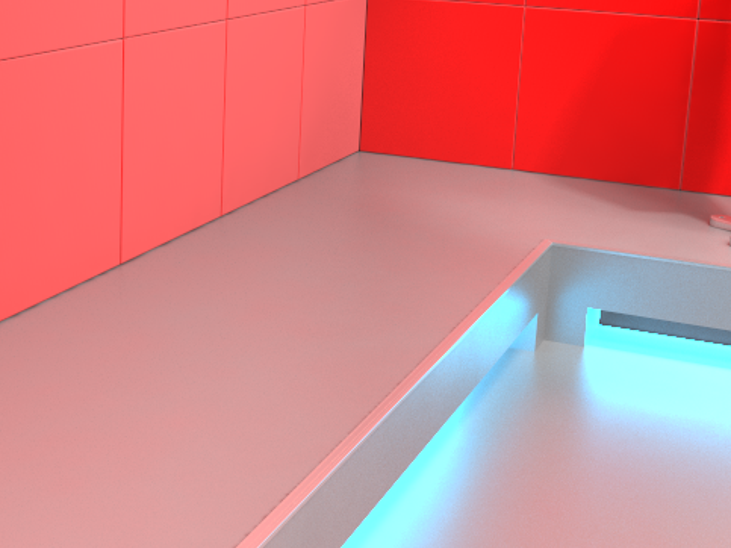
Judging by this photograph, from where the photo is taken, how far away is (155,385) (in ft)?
7.47

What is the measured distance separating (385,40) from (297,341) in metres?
1.86

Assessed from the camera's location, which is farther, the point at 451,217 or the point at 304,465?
the point at 451,217

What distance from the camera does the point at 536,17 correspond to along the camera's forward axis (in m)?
3.99

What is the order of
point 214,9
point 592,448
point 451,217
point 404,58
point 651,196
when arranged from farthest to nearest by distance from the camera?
point 404,58 → point 651,196 → point 451,217 → point 214,9 → point 592,448

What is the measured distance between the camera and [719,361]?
10.9 ft

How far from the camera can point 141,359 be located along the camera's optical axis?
2390mm

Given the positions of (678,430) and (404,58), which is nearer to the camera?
(678,430)

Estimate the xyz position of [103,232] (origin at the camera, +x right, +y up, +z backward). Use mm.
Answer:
(-559, 88, -2842)

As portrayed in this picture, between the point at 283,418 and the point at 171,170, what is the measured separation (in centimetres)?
108

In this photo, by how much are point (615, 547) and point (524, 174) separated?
187cm

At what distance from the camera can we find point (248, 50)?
3393mm

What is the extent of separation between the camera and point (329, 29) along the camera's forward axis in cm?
389

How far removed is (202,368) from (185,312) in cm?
31

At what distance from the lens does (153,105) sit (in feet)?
9.72

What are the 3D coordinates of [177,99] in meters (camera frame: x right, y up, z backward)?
(-0.43, 0.40, -3.07)

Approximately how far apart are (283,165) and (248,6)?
1.74 feet

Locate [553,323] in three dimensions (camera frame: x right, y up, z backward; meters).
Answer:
(0.46, -0.12, -3.37)

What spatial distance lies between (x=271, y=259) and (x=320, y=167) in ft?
3.24

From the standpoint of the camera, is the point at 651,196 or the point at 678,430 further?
the point at 651,196

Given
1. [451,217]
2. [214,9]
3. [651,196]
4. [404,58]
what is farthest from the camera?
[404,58]

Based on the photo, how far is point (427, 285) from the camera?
292 centimetres

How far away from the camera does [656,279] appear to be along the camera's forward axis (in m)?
3.26
